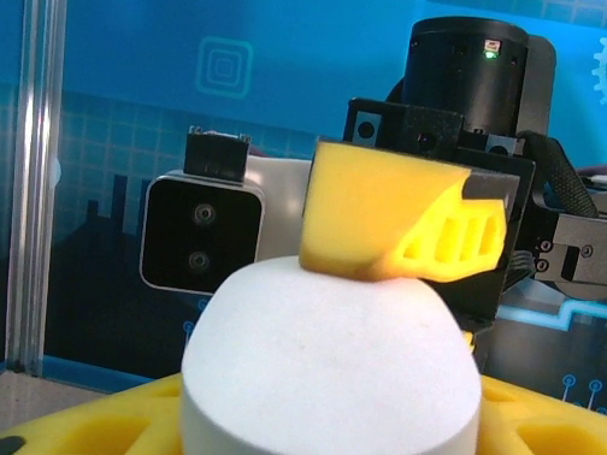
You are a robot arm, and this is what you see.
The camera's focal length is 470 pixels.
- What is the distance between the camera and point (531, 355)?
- It's about 638 millimeters away.
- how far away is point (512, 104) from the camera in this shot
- It's 210 millimeters away.
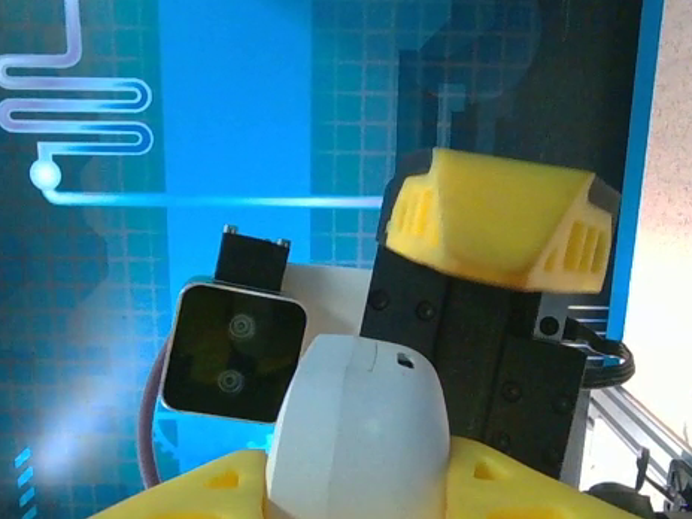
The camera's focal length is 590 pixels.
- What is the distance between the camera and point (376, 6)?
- It's about 730 millimeters away.
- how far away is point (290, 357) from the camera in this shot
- It's 187 millimeters away.
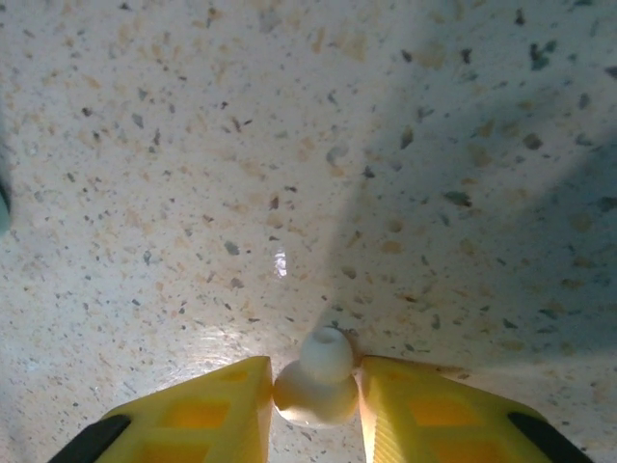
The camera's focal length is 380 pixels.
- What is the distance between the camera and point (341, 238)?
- It's about 74 millimeters away.
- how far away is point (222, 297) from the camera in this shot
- It's 97 millimeters away.
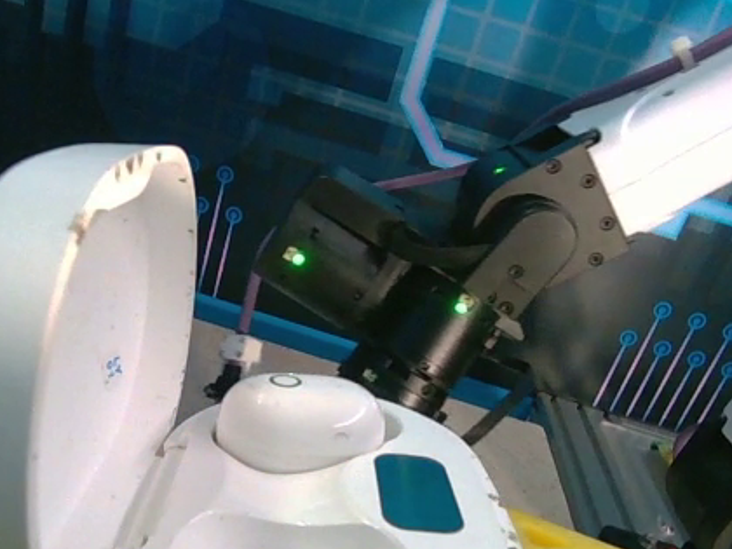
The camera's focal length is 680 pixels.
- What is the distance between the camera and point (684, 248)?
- It's about 677 millimeters away.
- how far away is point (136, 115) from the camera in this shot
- It's 676 millimeters away.
